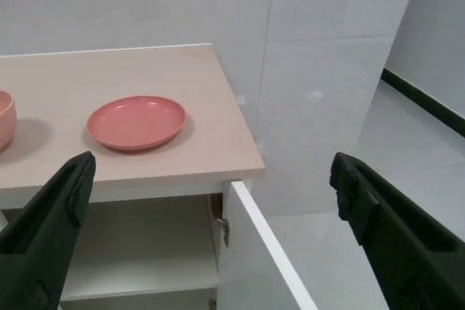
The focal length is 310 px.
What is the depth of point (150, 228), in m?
0.801
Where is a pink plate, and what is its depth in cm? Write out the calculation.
Location: (137, 122)
Edges: (87, 123), (185, 123)
Apparent span = 185 - 87 = 98 px
Actual span: about 16.8 cm
Distance = focal length * actual span / apparent span = 310 * 16.8 / 98 = 53.1 cm
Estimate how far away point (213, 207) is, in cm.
55.1
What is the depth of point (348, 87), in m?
1.033
